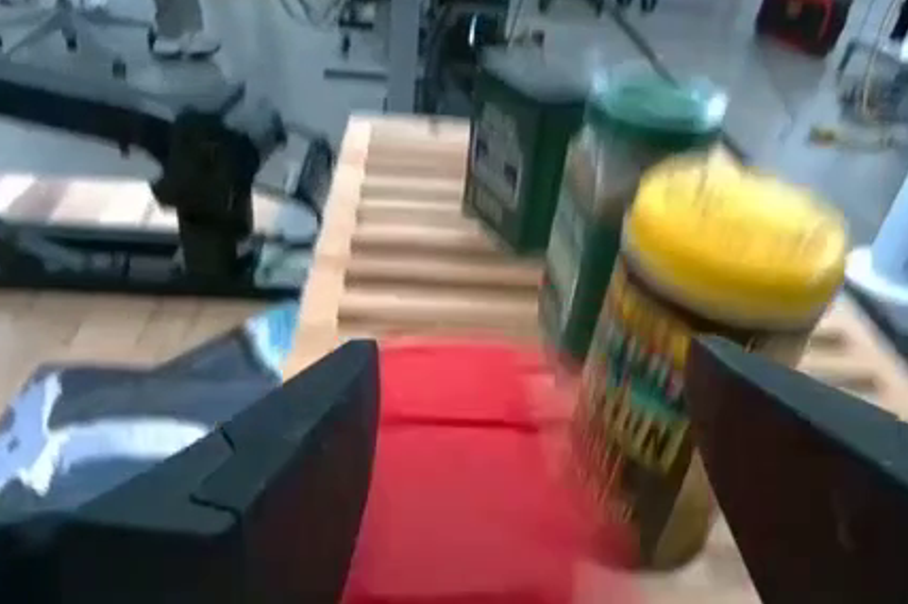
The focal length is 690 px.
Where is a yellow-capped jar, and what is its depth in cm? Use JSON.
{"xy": [728, 271], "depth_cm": 14.4}
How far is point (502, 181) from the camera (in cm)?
32.3
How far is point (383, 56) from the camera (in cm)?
329.7
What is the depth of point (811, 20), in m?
4.236
